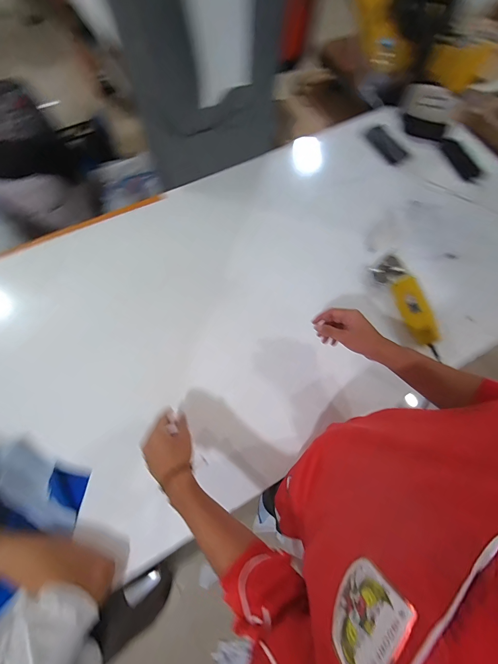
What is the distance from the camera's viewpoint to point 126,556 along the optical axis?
54.9 cm

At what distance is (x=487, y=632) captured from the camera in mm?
151

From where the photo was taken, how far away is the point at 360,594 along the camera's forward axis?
208 mm

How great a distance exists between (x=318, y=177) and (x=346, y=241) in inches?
8.17

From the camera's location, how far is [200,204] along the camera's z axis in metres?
0.852

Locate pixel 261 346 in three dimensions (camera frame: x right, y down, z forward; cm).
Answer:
(3.1, 3.5, 71.4)

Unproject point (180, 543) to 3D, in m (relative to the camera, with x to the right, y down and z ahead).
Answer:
(-0.135, 0.413, 0.578)

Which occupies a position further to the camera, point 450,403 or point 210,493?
point 210,493

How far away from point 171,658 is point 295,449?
3.577ft

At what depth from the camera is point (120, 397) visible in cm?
67.3

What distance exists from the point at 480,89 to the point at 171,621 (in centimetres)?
226.0

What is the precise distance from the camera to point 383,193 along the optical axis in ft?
2.782

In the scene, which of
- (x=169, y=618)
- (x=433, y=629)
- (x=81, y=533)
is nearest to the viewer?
(x=433, y=629)

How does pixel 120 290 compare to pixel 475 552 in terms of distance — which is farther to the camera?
pixel 120 290

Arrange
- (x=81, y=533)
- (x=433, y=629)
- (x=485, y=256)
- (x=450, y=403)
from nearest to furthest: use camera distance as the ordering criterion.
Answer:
(x=433, y=629) → (x=450, y=403) → (x=81, y=533) → (x=485, y=256)

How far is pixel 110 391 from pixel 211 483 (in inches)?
12.17

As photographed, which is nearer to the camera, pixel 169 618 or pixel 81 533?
pixel 81 533

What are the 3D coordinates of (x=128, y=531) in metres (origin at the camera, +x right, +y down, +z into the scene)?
(-0.231, 0.384, 0.570)

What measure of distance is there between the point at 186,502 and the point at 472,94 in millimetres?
1551

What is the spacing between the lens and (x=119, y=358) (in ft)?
2.408

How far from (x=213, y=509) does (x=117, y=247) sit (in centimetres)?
70.0

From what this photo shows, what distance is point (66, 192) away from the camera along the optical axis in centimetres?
124.7

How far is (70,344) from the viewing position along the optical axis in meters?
0.723
